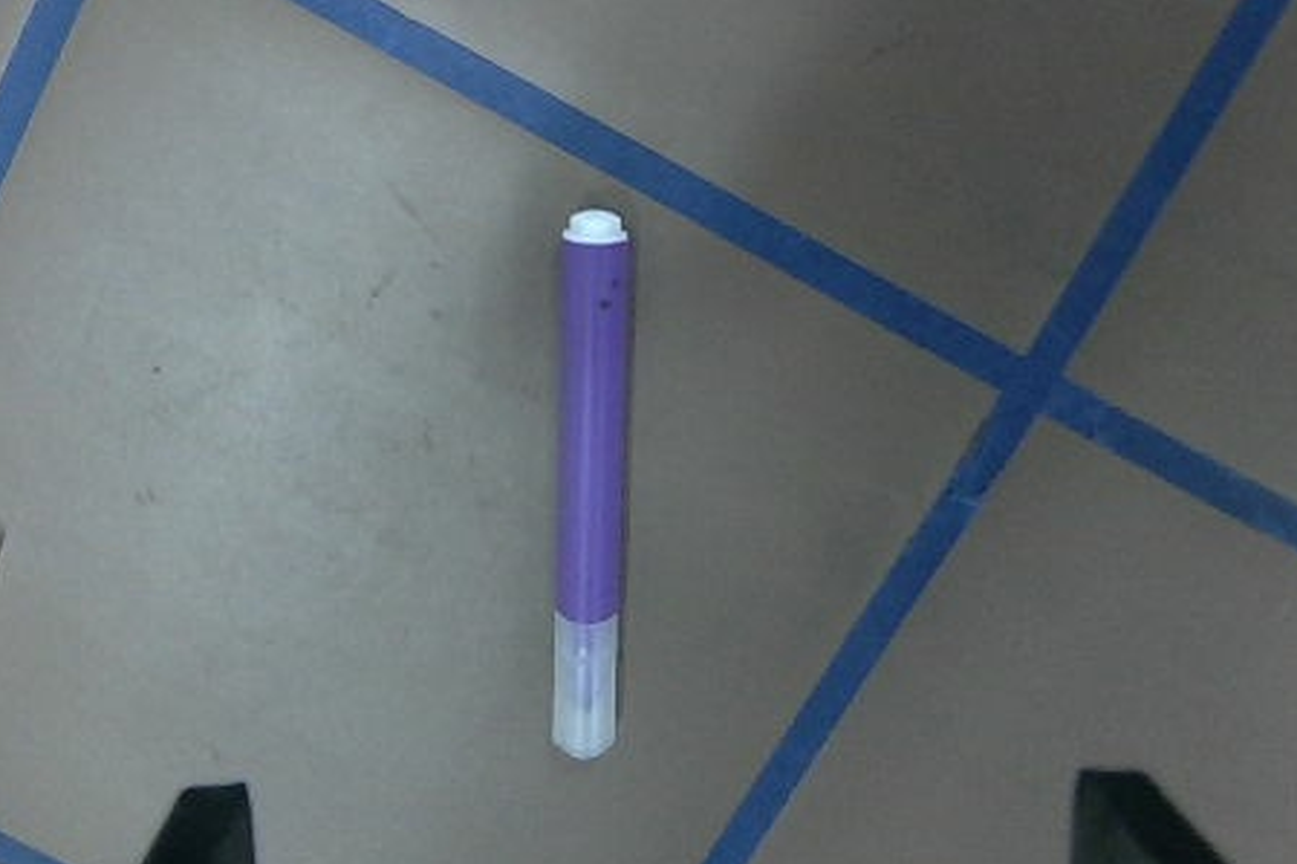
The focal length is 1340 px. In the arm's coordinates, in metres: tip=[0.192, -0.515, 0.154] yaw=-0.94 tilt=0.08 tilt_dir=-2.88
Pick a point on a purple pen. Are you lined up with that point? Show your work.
Purple pen: pixel (596, 249)
Going straight down, the gripper lands at: (625, 443)
Error right in the picture ≈ -0.007 m
Error up in the picture ≈ 0.047 m
Picture right, in the arm's axes = (cos(yaw), sin(yaw)) = (cos(-0.94), sin(-0.94)) = (0.590, -0.808)
Picture up, in the arm's axes = (-sin(yaw), cos(yaw)) = (0.808, 0.590)
Move = error right * picture right + error up * picture up = -0.007 * (0.590, -0.808) + 0.047 * (0.808, 0.590) = (0.034, 0.033) m
Target = tip + move = (0.192, -0.515) + (0.034, 0.033) = (0.226, -0.482) m
Distance to move = sqrt(0.034^2 + 0.033^2) = 0.047 m
Lined up (within 0.02 m)? 0.047 >= 0.02, so no
